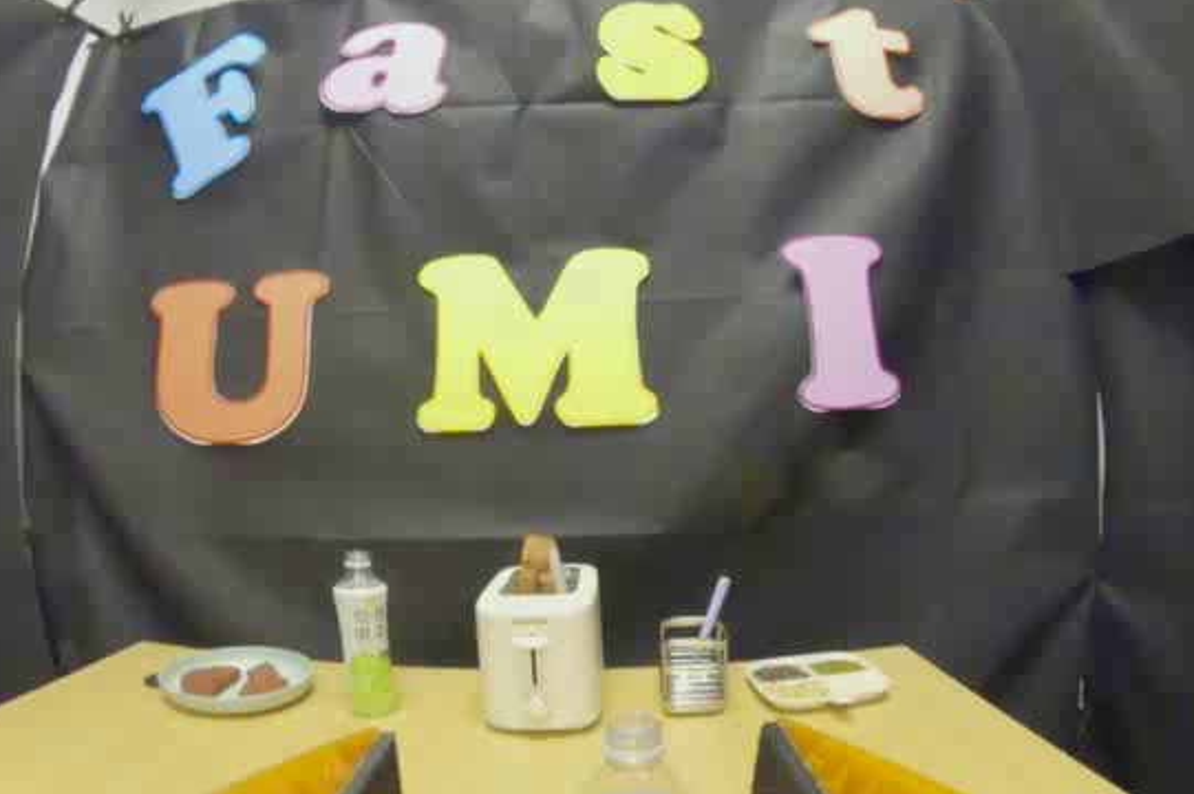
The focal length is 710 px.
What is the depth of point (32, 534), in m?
0.947
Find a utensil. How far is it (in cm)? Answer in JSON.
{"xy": [716, 603], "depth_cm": 81.3}
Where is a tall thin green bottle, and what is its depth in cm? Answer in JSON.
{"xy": [363, 638], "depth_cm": 72.5}
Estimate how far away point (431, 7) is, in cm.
106.5
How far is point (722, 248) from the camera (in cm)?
102.6
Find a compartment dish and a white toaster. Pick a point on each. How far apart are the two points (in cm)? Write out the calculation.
Compartment dish: pixel (822, 680), depth ≈ 75.0 cm
White toaster: pixel (539, 642), depth ≈ 68.2 cm
Difference across the image ≈ 33.1 cm
Depth difference = 75.0 - 68.2 = 6.8 cm
Straight-line distance = √(difference across the image² + depth difference²) = √(33.1² + 6.8²) = 33.8 cm
